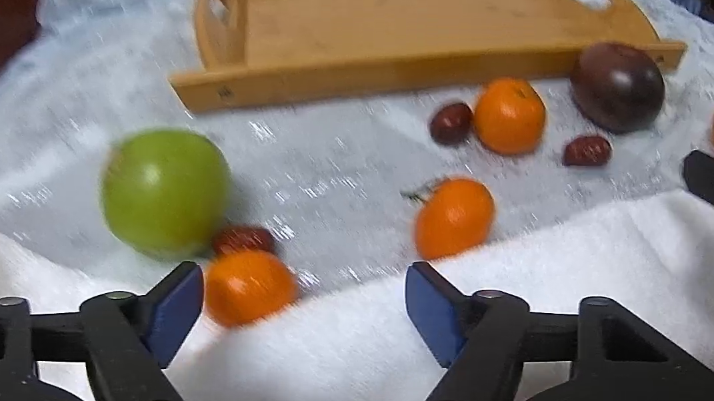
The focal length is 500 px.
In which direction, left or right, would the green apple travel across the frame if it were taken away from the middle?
left

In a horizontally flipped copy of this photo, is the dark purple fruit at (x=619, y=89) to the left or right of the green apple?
left

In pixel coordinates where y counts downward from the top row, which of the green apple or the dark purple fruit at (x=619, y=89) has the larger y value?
the green apple

